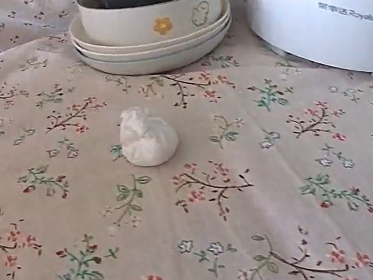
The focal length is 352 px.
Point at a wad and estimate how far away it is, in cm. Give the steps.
Position in the image: (148, 135)
Endpoints: (119, 129), (175, 153)
Size in pixels = sqrt((175 - 119)**2 + (153 - 129)**2) = 61 px
Physical size ~ 4.4 cm
Distance = focal length * physical size / size in pixels = 352 * 4.4 / 61 = 25.4 cm
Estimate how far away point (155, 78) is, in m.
0.311
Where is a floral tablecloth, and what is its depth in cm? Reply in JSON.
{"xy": [298, 199], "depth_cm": 23.3}
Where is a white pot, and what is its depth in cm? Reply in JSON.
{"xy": [344, 0], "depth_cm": 26.5}
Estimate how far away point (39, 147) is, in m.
0.266
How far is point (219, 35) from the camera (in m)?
0.324
